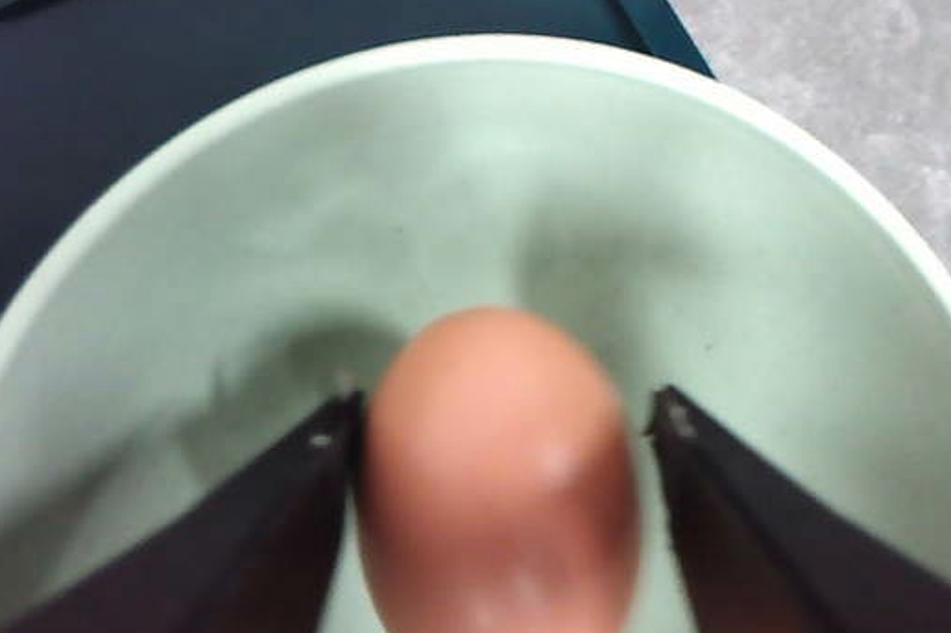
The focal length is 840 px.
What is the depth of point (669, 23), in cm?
17.8
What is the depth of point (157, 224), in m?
0.106
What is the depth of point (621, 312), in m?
0.149
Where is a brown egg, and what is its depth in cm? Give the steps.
Pixel: (497, 480)
Edge pixels: (362, 482), (632, 482)
Apparent size = 632 - 362 = 270 px
Real size ≈ 3.5 cm
Distance = focal length × real size / apparent size = 840 × 3.5 / 270 = 10.9 cm
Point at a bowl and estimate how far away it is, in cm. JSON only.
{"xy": [599, 187], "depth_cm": 13.1}
